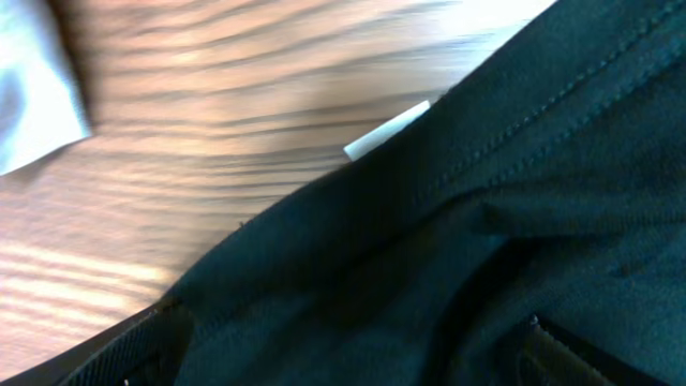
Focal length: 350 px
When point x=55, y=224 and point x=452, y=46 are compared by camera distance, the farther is point x=55, y=224.
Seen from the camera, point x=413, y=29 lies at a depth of 10 cm.
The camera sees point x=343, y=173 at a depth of 10 cm.
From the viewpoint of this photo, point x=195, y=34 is 11 cm away.
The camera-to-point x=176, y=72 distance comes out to 11 cm.
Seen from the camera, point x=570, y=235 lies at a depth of 9 cm.
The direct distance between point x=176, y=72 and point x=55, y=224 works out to 8 cm.
